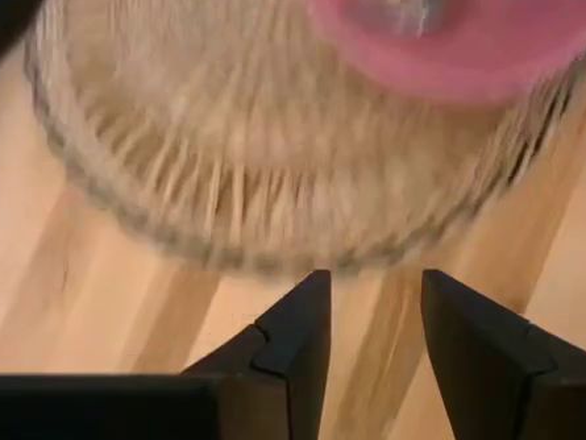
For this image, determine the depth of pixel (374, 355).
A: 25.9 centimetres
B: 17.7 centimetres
A
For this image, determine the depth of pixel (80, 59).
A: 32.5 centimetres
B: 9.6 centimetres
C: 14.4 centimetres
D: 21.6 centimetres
A
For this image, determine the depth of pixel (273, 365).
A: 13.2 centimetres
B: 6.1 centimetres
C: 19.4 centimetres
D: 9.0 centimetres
B
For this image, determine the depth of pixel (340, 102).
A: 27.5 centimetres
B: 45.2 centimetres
A
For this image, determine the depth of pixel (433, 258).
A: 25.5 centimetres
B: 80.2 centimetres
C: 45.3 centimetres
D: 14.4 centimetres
A
